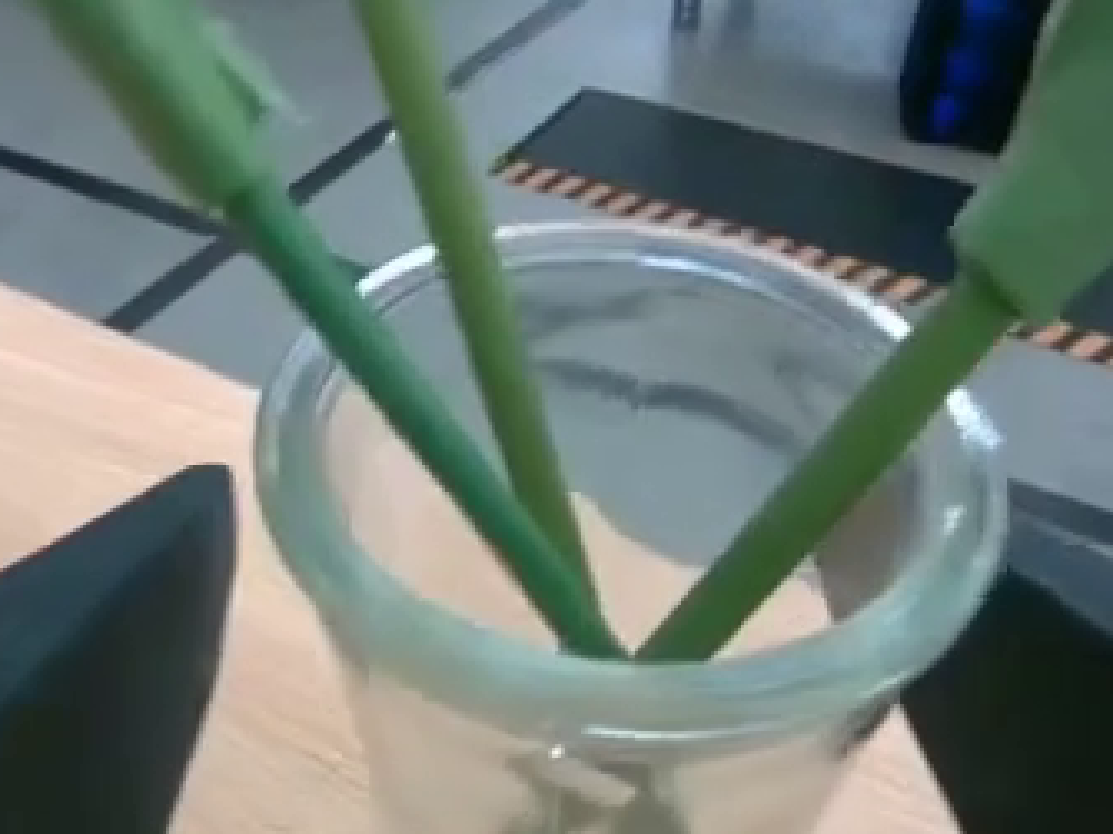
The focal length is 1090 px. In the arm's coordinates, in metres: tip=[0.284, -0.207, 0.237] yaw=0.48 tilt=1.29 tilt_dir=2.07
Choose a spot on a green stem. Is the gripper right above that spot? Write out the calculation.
Green stem: pixel (885, 417)
Going straight down, the gripper lands: below the image
Gap right in the image ≈ 0.024 m
Gap up in the image ≈ -0.012 m (measured parallel to the ground, though from here the point appears above the landing spot)
Image right, in the arm's axes = (cos(yaw), sin(yaw)) = (cos(0.48), sin(0.48)) = (0.887, 0.462)
Image up, in the arm's axes = (-sin(yaw), cos(yaw)) = (-0.462, 0.887)
Move = gap right × image right + gap up × image up = 0.024 × (0.887, 0.462) + (-0.012) × (-0.462, 0.887) = (0.027, 0.000) m
New position = tip + move = (0.284, -0.207) + (0.027, 0.000) = (0.311, -0.207) m
Length of the move = √(0.027² + 0.000²) = 0.027 m
Lined up (within 0.02 m)? 0.027 ≥ 0.02, so no
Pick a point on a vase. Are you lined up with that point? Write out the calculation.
Vase: pixel (603, 792)
Going straight down, the gripper lands: below the image
Gap right in the image ≈ 0.000 m
Gap up in the image ≈ -0.032 m (measured parallel to the ground, though from here the point appears above the landing spot)
Image right, in the arm's axes = (cos(yaw), sin(yaw)) = (cos(0.48), sin(0.48)) = (0.887, 0.462)
Image up, in the arm's axes = (-sin(yaw), cos(yaw)) = (-0.462, 0.887)
Move = gap right × image right + gap up × image up = 0.000 × (0.887, 0.462) + (-0.032) × (-0.462, 0.887) = (0.015, -0.028) m
New position = tip + move = (0.284, -0.207) + (0.015, -0.028) = (0.299, -0.235) m
Length of the move = √(0.015² + (-0.028)²) = 0.032 m
Lined up (within 0.02 m)? 0.032 ≥ 0.02, so no
